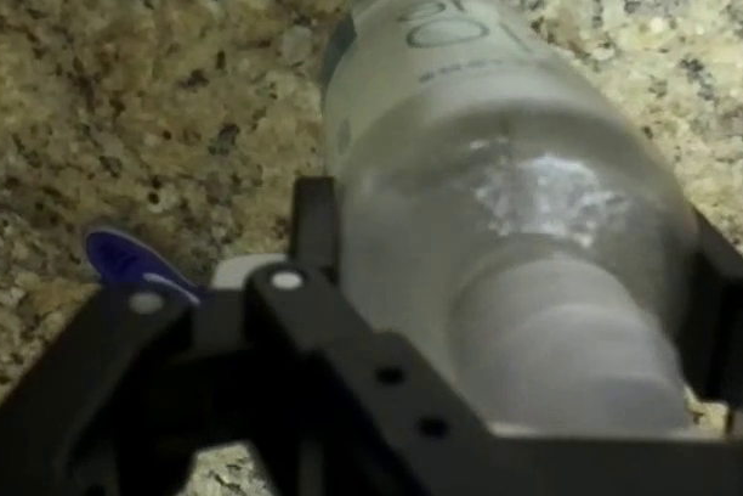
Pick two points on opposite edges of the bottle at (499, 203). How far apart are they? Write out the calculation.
True size ≈ 5.2 cm
Edge pixels: (339, 203), (686, 203)
Size in the image = 686 − 339 = 347 px
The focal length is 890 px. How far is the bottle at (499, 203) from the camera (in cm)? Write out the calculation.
Depth = focal length × true size ÷ size in the image = 890 × 5.2 ÷ 347 = 13.3 cm
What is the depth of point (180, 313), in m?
0.114
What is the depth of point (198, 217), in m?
0.268
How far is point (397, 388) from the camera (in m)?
0.093
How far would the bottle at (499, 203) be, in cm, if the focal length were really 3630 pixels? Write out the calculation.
Depth = focal length × true size ÷ size in the image = 3630 × 5.2 ÷ 347 = 54.4 cm
